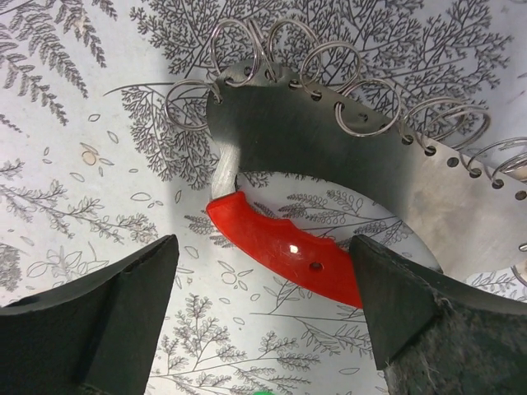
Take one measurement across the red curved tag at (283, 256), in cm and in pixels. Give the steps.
Physical size ≈ 2.3 cm
Endpoints: (276, 272), (298, 230)
Size in the image = √((298 - 276)² + (272 - 230)²) = 47 px
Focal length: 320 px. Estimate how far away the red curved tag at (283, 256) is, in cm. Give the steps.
Depth = focal length · physical size / size in the image = 320 · 2.3 / 47 = 15.7 cm
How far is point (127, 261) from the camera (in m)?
0.109
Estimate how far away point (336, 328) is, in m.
0.174
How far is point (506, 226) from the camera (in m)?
0.136
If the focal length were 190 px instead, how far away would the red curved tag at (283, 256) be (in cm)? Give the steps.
Depth = focal length · physical size / size in the image = 190 · 2.3 / 47 = 9.3 cm
